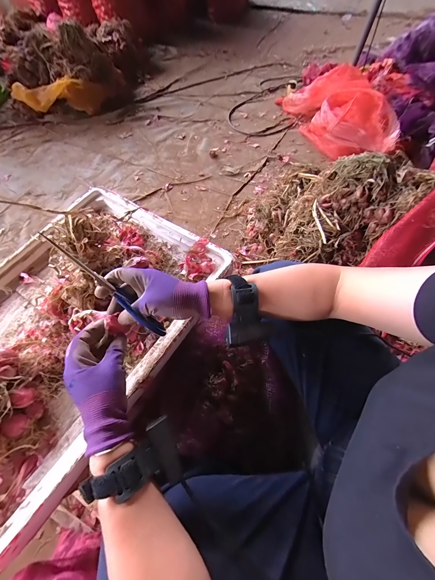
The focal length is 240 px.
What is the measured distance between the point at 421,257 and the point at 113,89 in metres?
1.804

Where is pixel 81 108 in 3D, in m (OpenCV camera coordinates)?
(-0.805, -1.073, 1.416)

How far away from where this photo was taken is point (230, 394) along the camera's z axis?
1.793ft

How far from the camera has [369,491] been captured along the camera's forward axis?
21.2 centimetres

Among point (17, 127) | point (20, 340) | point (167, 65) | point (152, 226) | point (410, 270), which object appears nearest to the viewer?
point (410, 270)

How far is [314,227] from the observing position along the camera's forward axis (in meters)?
0.813

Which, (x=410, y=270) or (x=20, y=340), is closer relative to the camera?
(x=410, y=270)

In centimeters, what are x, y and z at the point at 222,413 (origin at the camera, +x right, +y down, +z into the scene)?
(1.1, 27.3, 52.8)

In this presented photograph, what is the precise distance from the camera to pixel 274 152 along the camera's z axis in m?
1.317

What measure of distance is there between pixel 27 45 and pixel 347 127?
1749mm

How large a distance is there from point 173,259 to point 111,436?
35.5cm

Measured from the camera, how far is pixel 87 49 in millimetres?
1309

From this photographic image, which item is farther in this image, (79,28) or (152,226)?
(79,28)

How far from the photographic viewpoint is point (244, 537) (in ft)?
0.963

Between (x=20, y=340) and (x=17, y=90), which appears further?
(x=17, y=90)

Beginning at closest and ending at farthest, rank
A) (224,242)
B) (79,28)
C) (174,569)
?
(174,569) → (224,242) → (79,28)

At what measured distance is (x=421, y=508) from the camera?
198 mm

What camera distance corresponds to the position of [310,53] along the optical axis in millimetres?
1995

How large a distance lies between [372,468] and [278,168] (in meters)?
1.326

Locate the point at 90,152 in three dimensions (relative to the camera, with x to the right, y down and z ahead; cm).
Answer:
(-66.8, -72.4, 125.4)

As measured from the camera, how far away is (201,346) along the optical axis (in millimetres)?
556

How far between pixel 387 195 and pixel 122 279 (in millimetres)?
828

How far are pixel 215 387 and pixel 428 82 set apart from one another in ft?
6.999
